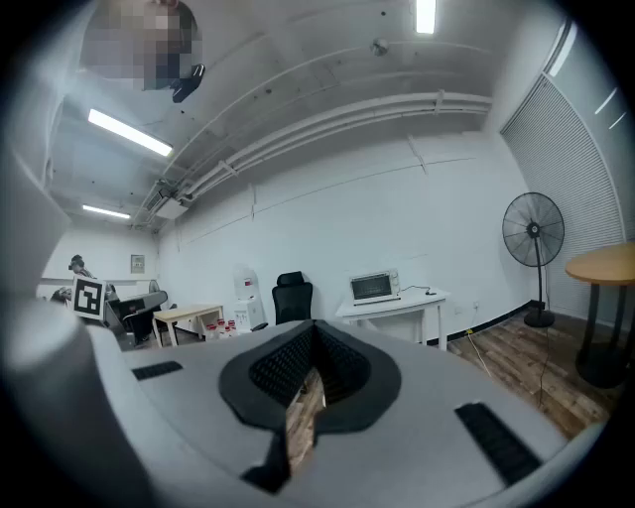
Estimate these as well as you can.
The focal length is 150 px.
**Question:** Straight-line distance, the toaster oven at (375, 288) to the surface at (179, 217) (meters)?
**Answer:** 4.75

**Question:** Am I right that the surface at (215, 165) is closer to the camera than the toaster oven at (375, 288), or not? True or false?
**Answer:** False

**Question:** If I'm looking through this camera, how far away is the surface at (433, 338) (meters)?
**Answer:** 1.29

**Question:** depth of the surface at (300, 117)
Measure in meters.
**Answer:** 2.02

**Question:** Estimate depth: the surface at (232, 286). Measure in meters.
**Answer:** 2.21

